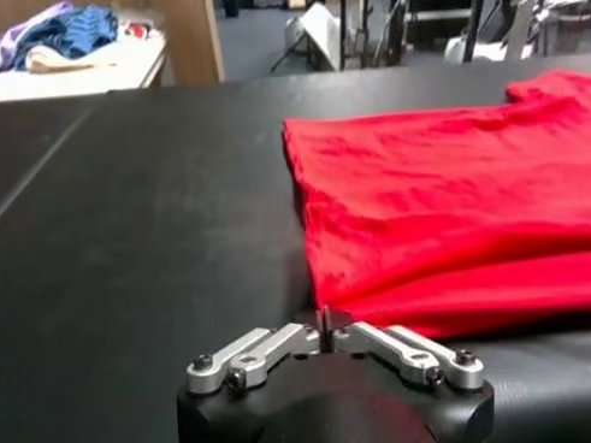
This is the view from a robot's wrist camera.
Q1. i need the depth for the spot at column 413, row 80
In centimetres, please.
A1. 60.8 centimetres

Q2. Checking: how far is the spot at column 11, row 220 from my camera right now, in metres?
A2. 0.361 metres

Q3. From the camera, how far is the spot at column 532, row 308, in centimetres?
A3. 23.7 centimetres

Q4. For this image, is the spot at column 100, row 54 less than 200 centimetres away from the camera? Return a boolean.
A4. True

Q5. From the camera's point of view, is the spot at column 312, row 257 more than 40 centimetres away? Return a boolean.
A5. False

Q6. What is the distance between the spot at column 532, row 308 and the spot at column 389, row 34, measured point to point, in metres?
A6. 2.272 metres

